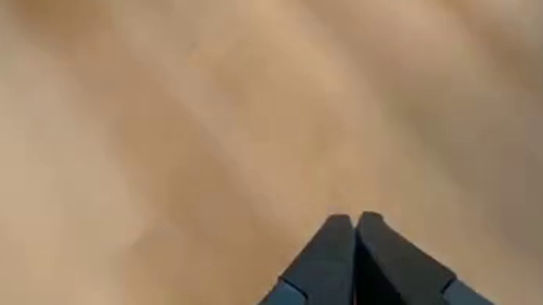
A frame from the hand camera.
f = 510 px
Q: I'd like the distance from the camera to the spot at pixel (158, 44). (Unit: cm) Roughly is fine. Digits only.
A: 21
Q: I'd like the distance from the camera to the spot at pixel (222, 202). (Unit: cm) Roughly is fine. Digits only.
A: 19
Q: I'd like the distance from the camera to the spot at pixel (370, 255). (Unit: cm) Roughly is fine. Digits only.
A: 8
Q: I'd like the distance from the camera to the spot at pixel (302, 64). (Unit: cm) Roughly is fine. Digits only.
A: 20
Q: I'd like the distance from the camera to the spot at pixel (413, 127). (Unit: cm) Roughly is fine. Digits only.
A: 19
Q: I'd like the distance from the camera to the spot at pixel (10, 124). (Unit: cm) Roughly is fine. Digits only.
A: 20
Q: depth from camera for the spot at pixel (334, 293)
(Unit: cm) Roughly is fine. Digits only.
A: 7
